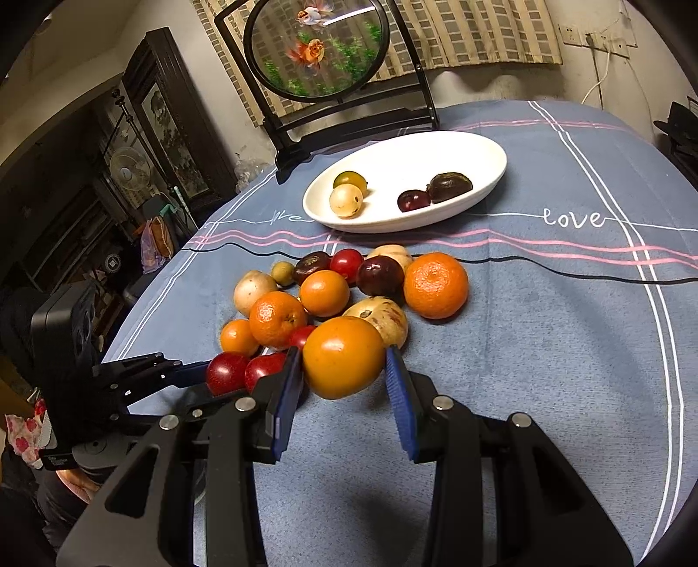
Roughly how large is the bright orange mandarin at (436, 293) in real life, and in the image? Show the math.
Real size ≈ 4.4 cm
Opposite edges: (436, 252), (436, 319)
Size in pixels = 319 - 252 = 67 px
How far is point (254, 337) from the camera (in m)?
0.21
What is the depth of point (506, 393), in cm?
11.9
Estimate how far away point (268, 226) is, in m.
0.39
